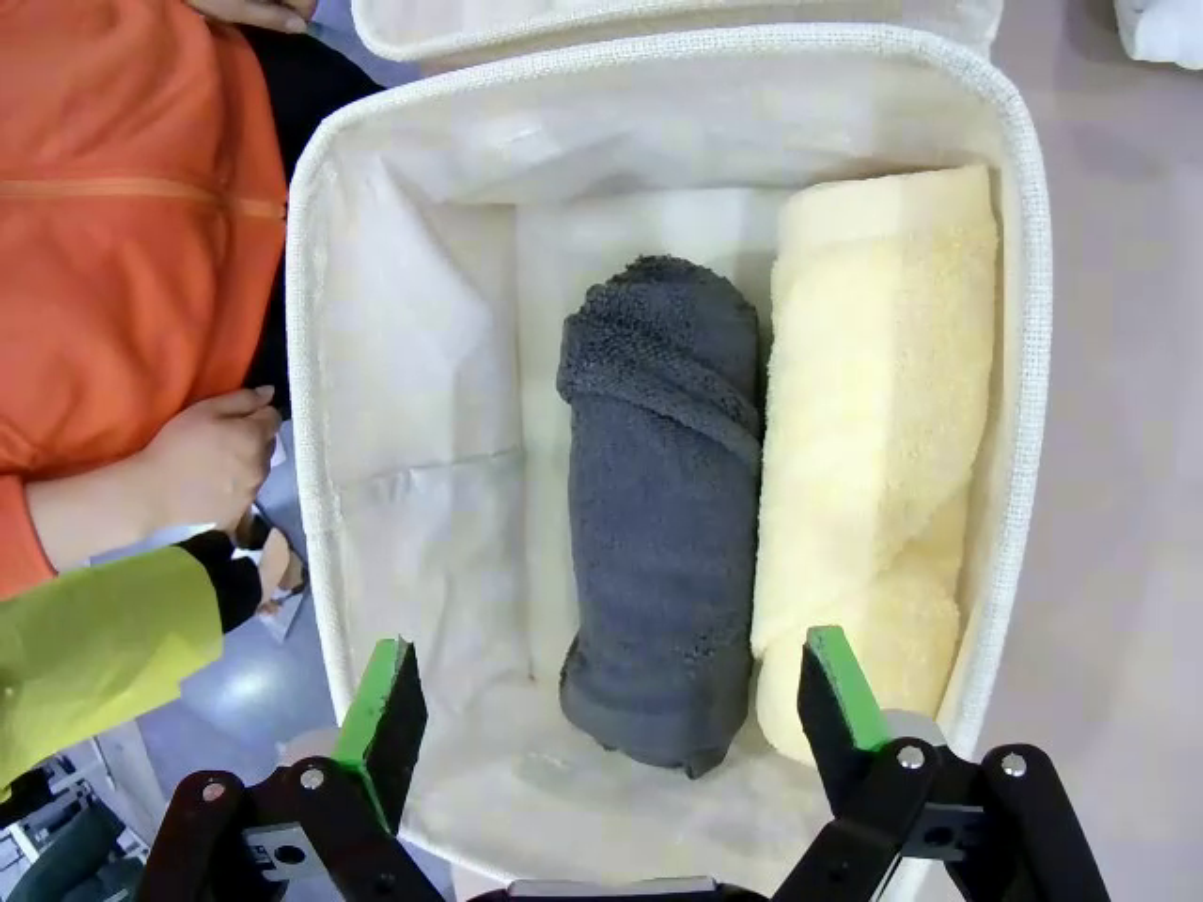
Between the pale yellow towel seen at column 873, row 468 and the dark grey towel seen at column 656, row 508, the more distant from the lens is the dark grey towel.
For the dark grey towel seen at column 656, row 508, the width is 3 in.
The distance of the dark grey towel seen at column 656, row 508 from the pale yellow towel seen at column 873, row 468 is about 3 in.
